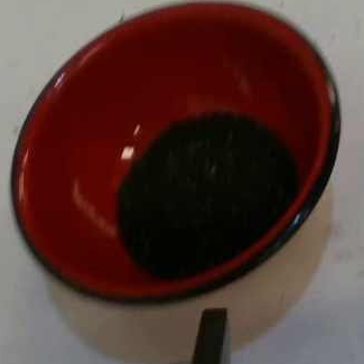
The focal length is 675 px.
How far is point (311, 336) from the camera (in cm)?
31.1
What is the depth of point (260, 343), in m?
0.316
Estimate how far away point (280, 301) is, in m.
0.323
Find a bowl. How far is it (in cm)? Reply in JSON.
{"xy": [176, 155], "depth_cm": 36.2}
